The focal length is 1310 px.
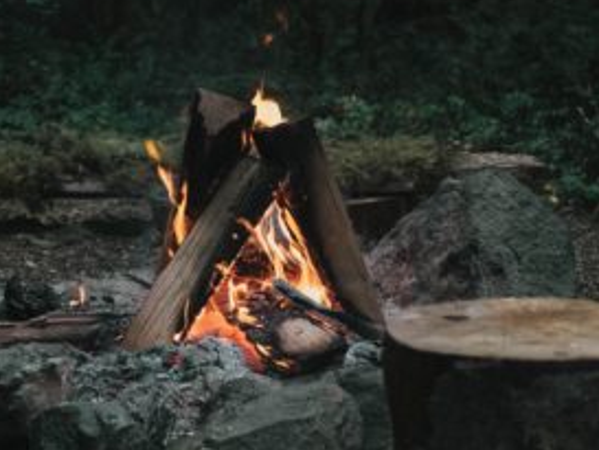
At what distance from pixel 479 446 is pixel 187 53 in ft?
35.7

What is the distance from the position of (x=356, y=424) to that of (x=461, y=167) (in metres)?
3.97

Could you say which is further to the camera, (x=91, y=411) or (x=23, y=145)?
(x=23, y=145)

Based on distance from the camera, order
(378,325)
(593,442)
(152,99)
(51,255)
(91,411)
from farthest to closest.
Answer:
(152,99), (51,255), (378,325), (91,411), (593,442)

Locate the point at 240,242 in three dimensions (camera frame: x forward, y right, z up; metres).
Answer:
(5.27, -0.24, -0.07)

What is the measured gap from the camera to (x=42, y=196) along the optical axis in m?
8.26

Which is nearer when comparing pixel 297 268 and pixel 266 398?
pixel 266 398

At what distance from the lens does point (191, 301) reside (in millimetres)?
5065

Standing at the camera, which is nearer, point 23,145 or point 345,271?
point 345,271

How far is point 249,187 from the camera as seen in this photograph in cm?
520

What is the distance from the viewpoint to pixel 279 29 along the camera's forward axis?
43.8ft

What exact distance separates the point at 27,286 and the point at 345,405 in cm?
183

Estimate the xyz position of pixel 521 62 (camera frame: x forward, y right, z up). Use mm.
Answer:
(11469, 1919, 1412)

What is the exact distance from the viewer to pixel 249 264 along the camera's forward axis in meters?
5.46

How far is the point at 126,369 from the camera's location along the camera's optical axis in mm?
4792

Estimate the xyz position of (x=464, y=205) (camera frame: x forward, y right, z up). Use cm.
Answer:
(562, 70, 8)

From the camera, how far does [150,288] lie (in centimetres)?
545

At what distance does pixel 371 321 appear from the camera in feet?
16.8

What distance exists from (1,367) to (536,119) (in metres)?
6.64

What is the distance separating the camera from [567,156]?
9585 mm

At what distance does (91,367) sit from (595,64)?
23.5ft

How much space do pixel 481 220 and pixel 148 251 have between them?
294 centimetres

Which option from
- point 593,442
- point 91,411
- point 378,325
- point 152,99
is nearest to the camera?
point 593,442
